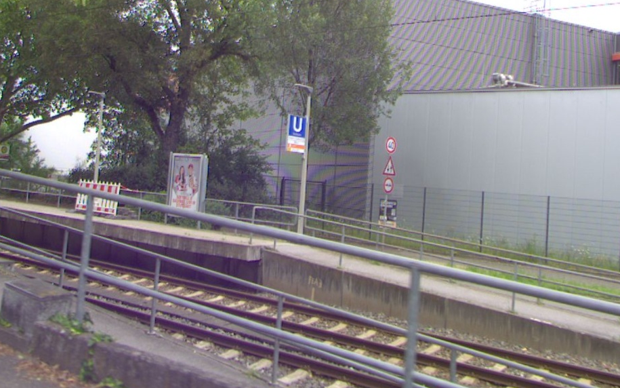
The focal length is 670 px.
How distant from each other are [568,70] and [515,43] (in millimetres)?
4204

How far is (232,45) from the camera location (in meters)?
30.8

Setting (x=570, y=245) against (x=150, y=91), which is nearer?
(x=570, y=245)

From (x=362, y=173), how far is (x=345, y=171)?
1648mm

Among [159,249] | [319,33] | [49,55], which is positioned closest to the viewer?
[159,249]

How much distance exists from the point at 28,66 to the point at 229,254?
23.4 metres

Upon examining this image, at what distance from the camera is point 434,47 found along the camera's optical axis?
115 feet

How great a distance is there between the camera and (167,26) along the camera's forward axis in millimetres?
28161

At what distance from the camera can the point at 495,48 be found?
37.1 meters

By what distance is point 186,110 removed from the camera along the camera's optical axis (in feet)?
111

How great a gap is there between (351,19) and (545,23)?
1671 cm

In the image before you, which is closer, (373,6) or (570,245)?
(373,6)

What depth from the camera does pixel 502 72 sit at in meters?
37.2

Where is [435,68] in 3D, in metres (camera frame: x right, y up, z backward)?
(6.58, 6.35, -35.29)

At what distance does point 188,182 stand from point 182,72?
9.80 metres

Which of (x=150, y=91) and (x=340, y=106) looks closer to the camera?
(x=340, y=106)

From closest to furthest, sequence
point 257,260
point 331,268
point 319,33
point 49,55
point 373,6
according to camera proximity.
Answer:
point 331,268, point 257,260, point 319,33, point 373,6, point 49,55

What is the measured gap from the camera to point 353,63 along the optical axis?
2368cm

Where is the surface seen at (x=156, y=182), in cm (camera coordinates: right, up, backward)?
(-733, 53, -3166)

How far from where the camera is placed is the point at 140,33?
28728 millimetres

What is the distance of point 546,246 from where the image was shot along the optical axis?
28.9m

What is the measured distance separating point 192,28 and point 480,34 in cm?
1630

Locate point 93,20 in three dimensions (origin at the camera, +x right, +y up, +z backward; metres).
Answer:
(-9.36, 7.17, -27.94)
